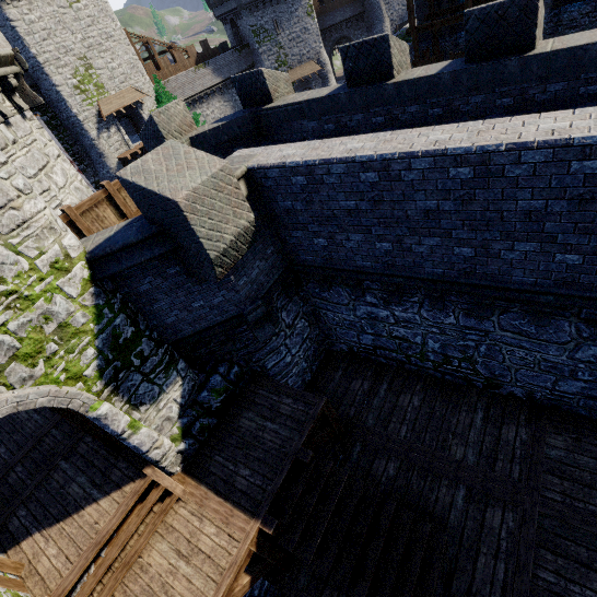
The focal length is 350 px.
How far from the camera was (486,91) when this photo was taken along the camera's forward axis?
746 cm

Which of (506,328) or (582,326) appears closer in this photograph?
(582,326)

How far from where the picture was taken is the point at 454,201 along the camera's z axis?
5.46 metres

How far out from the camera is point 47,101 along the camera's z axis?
112ft

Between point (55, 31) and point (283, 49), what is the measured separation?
27.0 meters

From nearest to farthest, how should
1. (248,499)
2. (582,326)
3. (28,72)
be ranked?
(582,326) → (248,499) → (28,72)

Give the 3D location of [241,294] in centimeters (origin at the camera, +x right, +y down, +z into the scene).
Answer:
(-124, -10, 774)

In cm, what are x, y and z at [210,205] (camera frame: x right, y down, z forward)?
(-150, -162, 606)

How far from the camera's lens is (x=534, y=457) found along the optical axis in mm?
7864

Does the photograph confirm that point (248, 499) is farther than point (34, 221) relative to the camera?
Yes

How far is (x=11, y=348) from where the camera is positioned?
570 centimetres

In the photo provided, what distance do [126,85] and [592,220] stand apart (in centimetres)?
4446

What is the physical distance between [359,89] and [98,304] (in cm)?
796

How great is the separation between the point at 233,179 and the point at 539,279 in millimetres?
5574

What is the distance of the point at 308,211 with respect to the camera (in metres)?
7.28

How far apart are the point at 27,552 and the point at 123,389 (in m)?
4.00

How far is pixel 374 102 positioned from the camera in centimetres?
888

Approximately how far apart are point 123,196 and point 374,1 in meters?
58.7

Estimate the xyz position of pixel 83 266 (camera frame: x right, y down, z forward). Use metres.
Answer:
(-3.81, -0.59, 6.40)

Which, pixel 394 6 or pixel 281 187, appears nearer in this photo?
pixel 281 187

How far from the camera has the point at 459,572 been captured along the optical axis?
23.0 ft

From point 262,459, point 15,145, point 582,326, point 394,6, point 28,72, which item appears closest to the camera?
point 582,326

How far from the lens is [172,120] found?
10.9m
